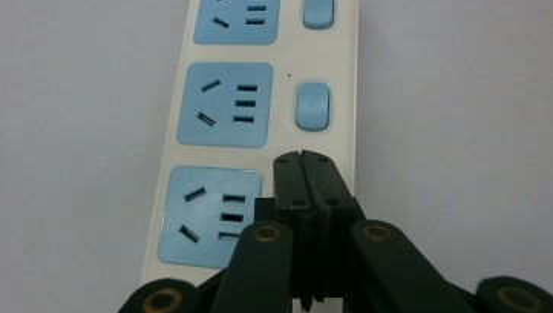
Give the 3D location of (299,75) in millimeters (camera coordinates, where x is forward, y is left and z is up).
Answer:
(126, -9, 30)

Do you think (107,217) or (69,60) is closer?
(107,217)

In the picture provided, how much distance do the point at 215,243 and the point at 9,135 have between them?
0.136 meters

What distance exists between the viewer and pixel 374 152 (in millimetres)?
145

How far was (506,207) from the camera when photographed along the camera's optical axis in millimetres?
133

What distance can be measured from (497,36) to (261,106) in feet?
0.385

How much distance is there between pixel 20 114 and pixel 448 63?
215mm

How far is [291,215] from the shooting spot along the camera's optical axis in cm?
7.7

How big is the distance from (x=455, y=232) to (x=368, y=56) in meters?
0.087

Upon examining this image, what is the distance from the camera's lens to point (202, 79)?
13.0 centimetres

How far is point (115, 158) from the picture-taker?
15.9 centimetres

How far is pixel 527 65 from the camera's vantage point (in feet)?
0.484

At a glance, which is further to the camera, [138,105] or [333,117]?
[138,105]

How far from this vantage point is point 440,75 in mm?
151

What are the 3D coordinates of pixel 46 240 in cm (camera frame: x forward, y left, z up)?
(15.3, 10.7, -3.9)

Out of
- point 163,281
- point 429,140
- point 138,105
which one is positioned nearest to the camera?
point 163,281

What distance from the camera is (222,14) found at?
13.8cm

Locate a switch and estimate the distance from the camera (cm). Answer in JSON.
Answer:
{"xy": [313, 106], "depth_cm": 12.1}
